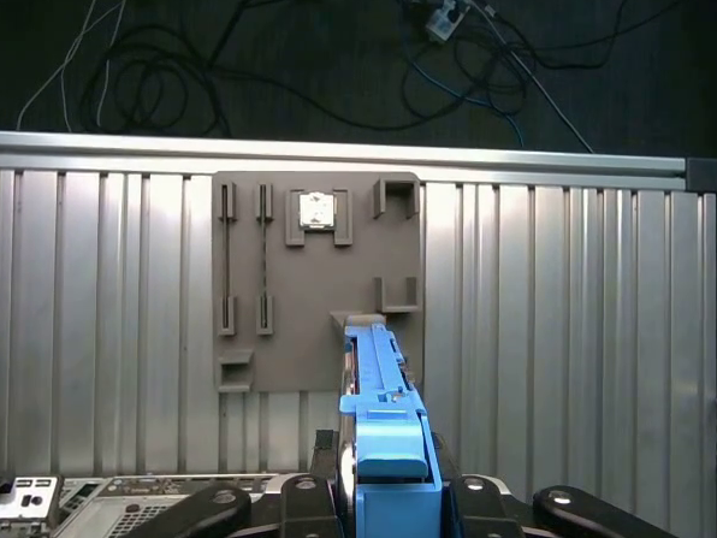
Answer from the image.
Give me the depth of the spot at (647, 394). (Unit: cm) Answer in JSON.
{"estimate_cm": 51.7}
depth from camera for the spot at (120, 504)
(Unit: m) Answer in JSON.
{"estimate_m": 0.392}
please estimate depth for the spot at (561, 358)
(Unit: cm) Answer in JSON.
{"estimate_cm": 50.8}
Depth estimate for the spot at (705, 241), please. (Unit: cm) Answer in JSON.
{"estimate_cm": 52.8}
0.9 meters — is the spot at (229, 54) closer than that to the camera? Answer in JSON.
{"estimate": false}
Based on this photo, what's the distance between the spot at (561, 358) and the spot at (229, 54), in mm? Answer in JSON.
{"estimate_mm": 1187}
